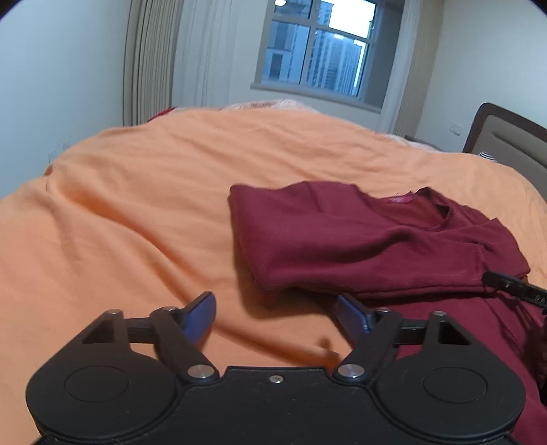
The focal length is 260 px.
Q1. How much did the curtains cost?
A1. The photo can't show that.

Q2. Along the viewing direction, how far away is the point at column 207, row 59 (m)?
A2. Maybe 2.07 meters.

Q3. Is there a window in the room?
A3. Yes, there is.

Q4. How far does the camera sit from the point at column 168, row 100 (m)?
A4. The depth is 2.25 meters.

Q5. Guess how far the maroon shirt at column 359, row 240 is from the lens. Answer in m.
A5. Depth: 0.25 meters.

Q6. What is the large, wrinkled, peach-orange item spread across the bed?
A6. A bed sheet or cover.

